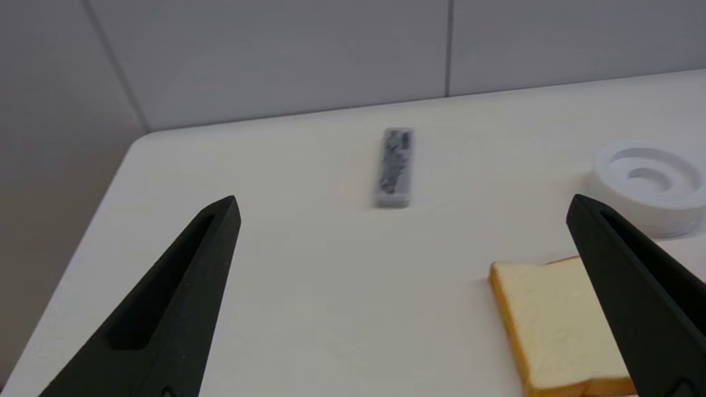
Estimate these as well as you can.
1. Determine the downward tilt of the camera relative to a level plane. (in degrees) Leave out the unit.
40
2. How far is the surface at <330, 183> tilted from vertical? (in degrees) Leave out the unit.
90
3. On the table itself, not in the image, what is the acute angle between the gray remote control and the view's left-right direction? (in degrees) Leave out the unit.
82
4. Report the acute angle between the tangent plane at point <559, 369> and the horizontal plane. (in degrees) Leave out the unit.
1
